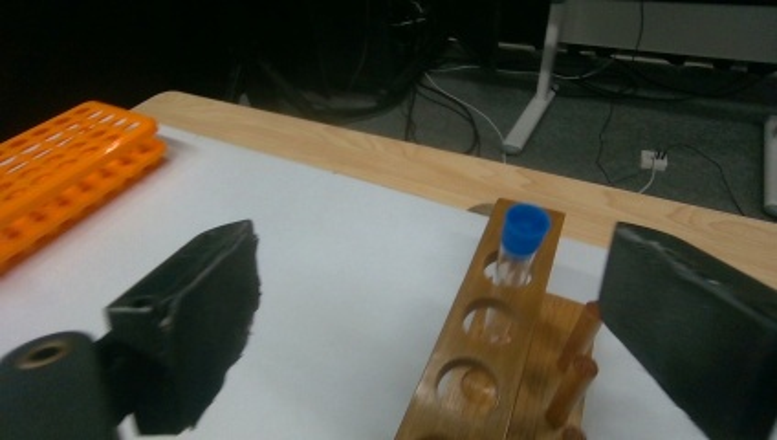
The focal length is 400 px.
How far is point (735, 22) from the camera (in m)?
1.192
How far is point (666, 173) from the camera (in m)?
1.257
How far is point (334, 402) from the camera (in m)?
0.231
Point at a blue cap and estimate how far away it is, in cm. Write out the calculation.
Position in the image: (526, 220)
Edges: (525, 204), (525, 255)
Size in the image = 255 - 204 = 51 px
Real size ~ 2.0 cm
Depth = focal length * real size / size in the image = 400 * 2.0 / 51 = 15.7 cm
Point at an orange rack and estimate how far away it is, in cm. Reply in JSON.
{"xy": [74, 160], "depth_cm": 36.5}
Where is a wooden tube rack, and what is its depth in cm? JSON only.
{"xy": [492, 376], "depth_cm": 14.8}
